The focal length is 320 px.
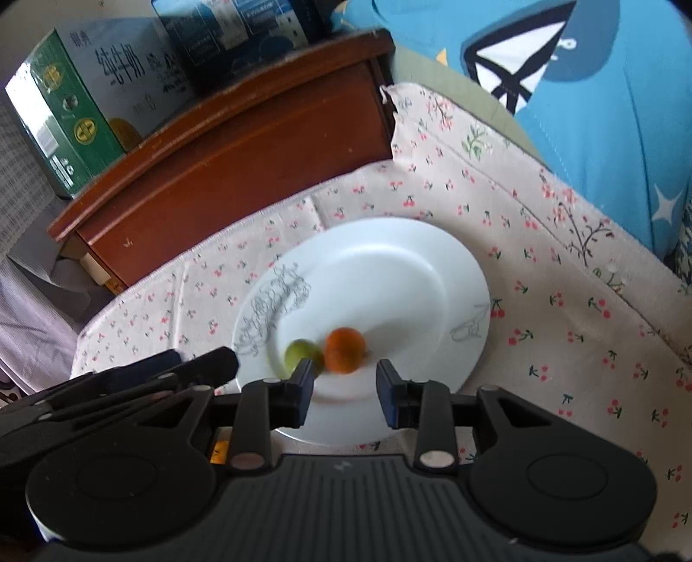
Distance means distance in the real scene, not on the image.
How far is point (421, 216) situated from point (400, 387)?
0.231m

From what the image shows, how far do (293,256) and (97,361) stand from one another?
0.324 meters

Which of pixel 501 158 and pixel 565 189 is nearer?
pixel 565 189

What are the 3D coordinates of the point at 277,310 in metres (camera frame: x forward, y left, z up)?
(0.276, 0.056, -0.017)

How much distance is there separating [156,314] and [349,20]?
0.463m

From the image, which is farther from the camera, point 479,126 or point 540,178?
point 479,126

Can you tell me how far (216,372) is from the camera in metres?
0.133

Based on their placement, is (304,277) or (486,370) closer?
(486,370)

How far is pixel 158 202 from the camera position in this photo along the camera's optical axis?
0.339 metres

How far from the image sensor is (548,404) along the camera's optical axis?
15.3 cm

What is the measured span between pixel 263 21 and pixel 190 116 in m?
0.263

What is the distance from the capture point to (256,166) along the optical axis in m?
0.348

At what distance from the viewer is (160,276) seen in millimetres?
397

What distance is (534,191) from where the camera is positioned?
0.569 ft

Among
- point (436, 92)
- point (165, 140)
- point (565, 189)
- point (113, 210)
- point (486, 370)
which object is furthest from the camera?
point (113, 210)

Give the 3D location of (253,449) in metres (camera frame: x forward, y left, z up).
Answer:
(0.061, 0.019, -0.034)

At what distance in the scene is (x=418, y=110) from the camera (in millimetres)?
276

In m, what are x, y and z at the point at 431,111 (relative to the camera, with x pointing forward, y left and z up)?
(0.251, -0.082, 0.163)

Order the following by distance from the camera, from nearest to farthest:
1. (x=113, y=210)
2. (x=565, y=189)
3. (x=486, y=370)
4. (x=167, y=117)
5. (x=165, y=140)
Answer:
(x=565, y=189) → (x=486, y=370) → (x=165, y=140) → (x=113, y=210) → (x=167, y=117)

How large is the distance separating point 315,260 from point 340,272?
0.029 meters

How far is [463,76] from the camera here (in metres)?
0.183

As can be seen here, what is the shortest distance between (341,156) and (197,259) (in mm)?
223

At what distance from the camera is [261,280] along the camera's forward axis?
29.6 centimetres
